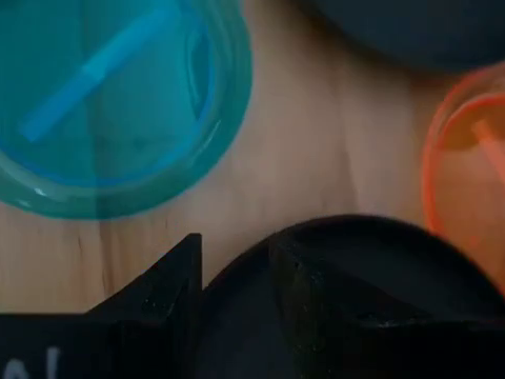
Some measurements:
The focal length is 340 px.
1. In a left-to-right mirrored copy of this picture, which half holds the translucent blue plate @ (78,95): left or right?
right
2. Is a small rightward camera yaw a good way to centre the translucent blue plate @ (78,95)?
no
